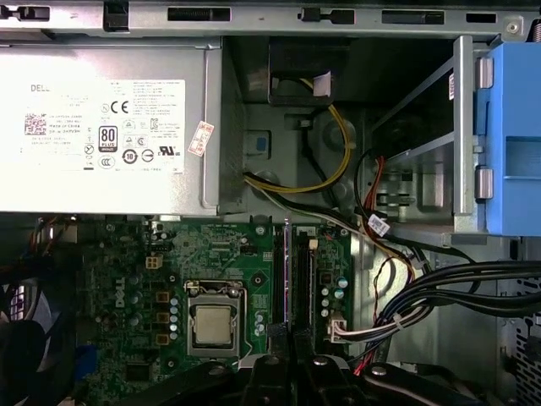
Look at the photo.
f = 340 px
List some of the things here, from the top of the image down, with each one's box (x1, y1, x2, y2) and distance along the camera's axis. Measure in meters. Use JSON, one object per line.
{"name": "yellow cable", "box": [245, 79, 351, 194], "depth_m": 0.271}
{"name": "black cable bundle", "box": [301, 108, 340, 208], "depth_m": 0.301}
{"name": "green motherboard", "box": [77, 220, 352, 406], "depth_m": 0.286}
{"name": "black cable bundle", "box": [349, 261, 541, 366], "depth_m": 0.224}
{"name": "black cooling fan", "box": [0, 280, 74, 406], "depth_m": 0.207}

